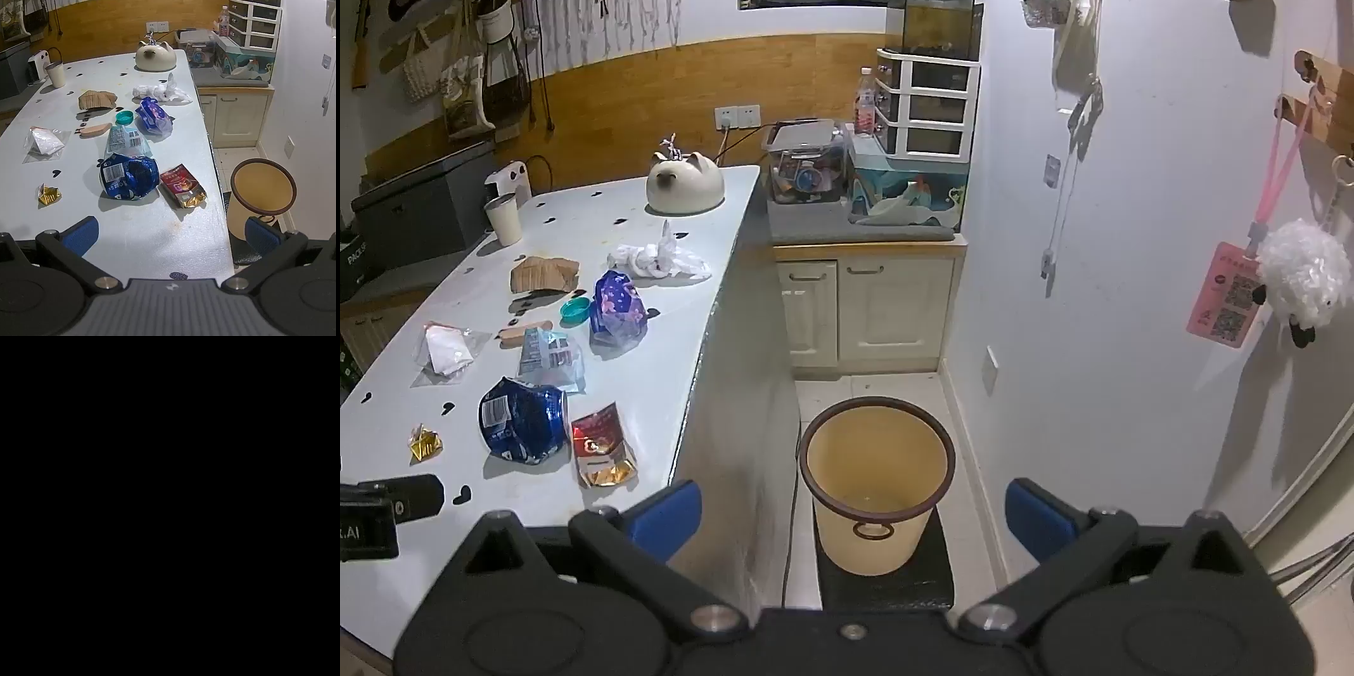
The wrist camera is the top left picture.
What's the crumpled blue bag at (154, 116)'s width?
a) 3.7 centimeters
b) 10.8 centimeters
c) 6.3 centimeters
c

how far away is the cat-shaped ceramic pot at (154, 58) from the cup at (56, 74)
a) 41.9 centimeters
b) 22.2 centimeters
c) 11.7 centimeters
a

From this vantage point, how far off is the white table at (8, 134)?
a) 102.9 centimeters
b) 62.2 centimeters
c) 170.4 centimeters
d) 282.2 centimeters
b

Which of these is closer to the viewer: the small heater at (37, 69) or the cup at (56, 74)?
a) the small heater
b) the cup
b

